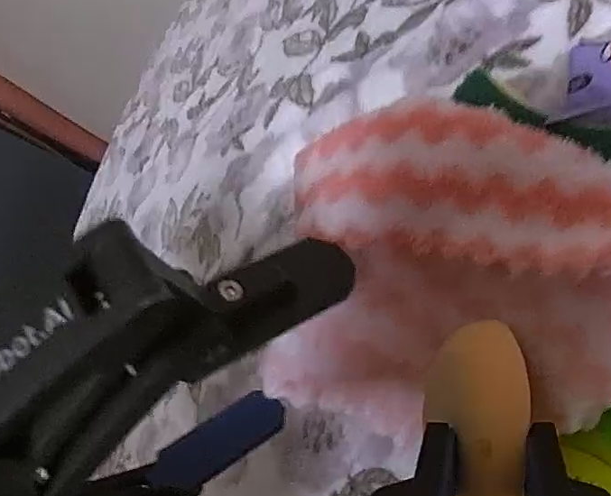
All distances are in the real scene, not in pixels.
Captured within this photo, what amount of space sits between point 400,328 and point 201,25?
578 mm

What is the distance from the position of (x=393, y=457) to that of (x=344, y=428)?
3.0 cm

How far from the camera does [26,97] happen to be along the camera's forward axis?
1419 millimetres

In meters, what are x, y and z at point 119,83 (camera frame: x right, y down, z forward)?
(-0.444, -0.368, 1.186)

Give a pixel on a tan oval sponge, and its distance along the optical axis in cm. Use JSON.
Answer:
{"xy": [484, 385], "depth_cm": 11.2}

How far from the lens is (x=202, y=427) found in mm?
196

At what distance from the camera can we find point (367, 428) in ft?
0.704

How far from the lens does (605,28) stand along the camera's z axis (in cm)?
19.8

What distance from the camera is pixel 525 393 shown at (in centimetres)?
11.2

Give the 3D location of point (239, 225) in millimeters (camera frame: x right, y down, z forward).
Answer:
(-42, -14, 351)

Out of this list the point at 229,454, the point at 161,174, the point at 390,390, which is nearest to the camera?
the point at 390,390

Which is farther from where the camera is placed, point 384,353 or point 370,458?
point 370,458

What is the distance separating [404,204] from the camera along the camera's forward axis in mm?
144

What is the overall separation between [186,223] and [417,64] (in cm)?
21.9

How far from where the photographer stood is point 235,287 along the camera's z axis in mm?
123

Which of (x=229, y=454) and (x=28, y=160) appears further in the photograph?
(x=28, y=160)

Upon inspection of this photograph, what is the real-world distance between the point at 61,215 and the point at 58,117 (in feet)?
0.951

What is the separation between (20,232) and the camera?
1.344 meters
